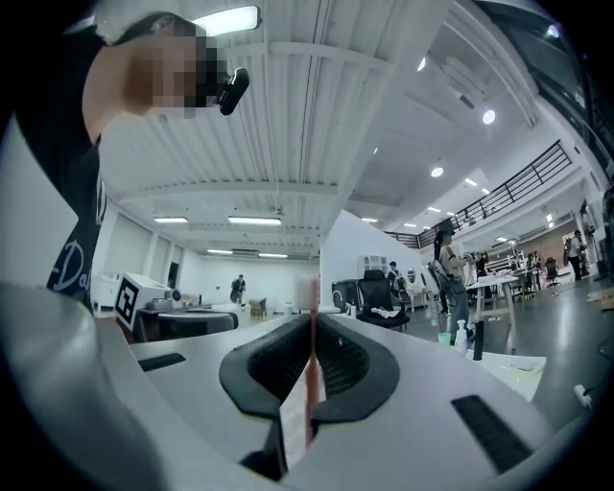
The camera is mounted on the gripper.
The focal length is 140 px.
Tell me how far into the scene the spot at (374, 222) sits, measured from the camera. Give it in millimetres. 9173 mm
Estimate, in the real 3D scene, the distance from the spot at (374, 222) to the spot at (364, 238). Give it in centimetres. 532.8 cm
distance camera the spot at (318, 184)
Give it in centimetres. 239.7 cm
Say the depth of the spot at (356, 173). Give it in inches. 72.0 in
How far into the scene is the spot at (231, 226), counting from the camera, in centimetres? 390.1 cm
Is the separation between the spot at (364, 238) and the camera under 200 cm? no
